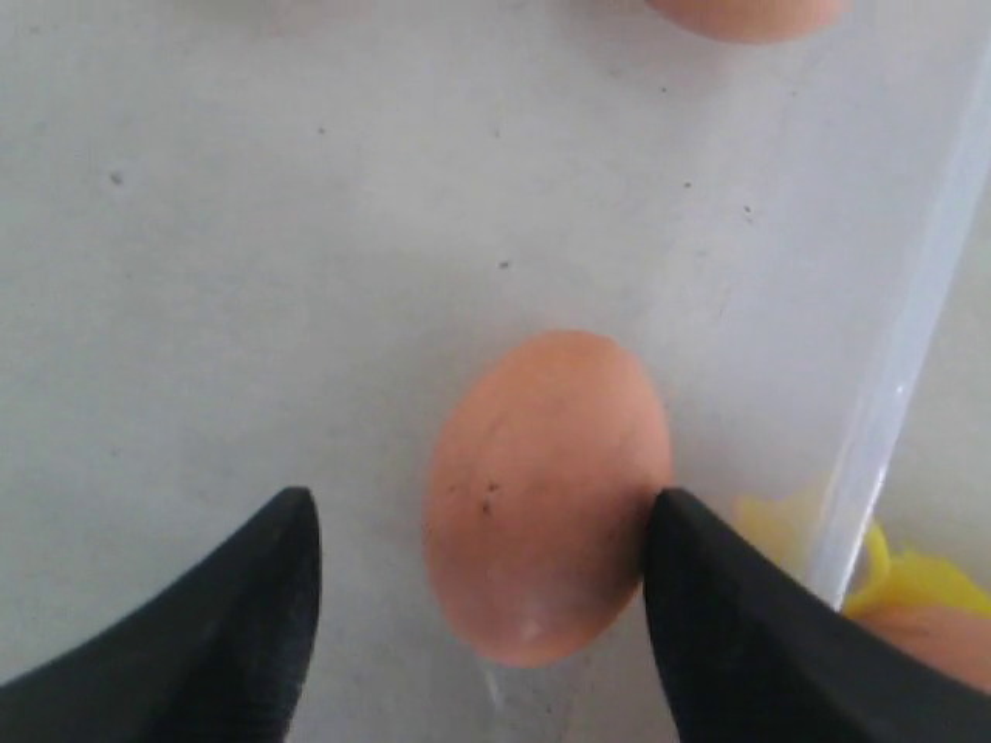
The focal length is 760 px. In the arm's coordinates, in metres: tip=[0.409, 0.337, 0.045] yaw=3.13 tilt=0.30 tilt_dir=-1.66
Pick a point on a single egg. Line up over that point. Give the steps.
Single egg: pixel (544, 496)
Going straight down, the gripper lands at: (489, 543)
Error right in the image ≈ 0.008 m
Error up in the image ≈ 0.009 m
Image right, in the arm's axes = (cos(yaw), sin(yaw)) = (cos(3.13), sin(3.13)) = (-1.000, 0.012)
Image up, in the arm's axes = (-sin(yaw), cos(yaw)) = (-0.012, -1.000)
Move = error right × image right + error up × image up = 0.008 × (-1.000, 0.012) + 0.009 × (-0.012, -1.000) = (-0.008, -0.009) m
Target = tip + move = (0.409, 0.337) + (-0.008, -0.009) = (0.401, 0.328) m
Distance to move = √((-0.008)² + (-0.009)²) = 0.012 m
Already lined up (within 0.02 m)? 0.012 < 0.02, so yes
